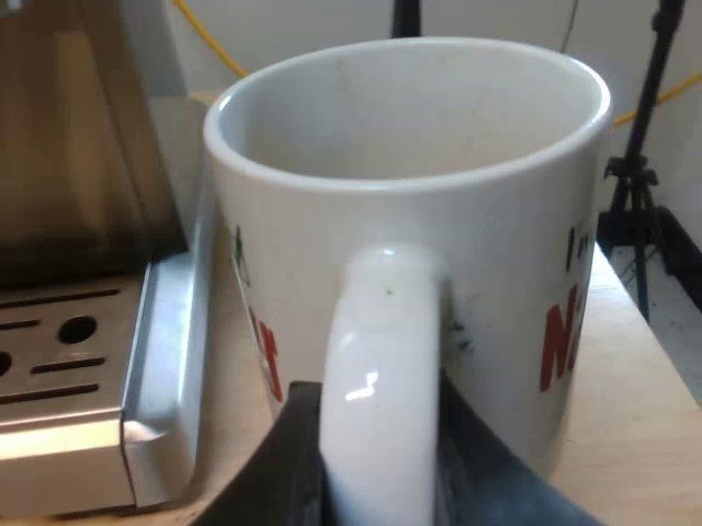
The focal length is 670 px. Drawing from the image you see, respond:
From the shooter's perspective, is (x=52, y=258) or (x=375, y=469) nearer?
(x=375, y=469)

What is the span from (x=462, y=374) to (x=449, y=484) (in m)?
0.059

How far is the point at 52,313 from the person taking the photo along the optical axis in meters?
0.349

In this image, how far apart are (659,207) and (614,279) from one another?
3.674 ft

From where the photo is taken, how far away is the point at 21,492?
303 mm

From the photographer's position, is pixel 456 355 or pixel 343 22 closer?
pixel 456 355

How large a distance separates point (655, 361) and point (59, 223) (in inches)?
13.36

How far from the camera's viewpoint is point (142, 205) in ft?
1.186

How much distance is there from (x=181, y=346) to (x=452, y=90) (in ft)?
0.703

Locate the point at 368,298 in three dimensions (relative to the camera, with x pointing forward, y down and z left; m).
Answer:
(0.105, 0.004, -0.001)

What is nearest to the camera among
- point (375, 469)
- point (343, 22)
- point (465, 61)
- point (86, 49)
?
point (375, 469)

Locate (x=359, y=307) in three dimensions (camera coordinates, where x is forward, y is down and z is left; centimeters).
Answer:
(10.2, 0.5, 0.0)

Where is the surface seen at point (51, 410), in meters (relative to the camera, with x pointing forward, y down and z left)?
(0.301, 0.060, 0.138)

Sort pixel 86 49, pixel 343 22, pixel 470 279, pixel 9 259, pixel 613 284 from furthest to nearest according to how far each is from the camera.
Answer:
pixel 343 22 > pixel 613 284 > pixel 9 259 > pixel 86 49 > pixel 470 279

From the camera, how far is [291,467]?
0.080m

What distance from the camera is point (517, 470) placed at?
0.078 meters

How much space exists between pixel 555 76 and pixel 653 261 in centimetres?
141.8

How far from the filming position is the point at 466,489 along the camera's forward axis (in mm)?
75

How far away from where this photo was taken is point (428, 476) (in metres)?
0.086

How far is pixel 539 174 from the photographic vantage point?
118 mm

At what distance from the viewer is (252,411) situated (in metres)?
0.367

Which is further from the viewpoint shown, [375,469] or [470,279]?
[470,279]

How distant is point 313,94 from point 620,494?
10.01 inches
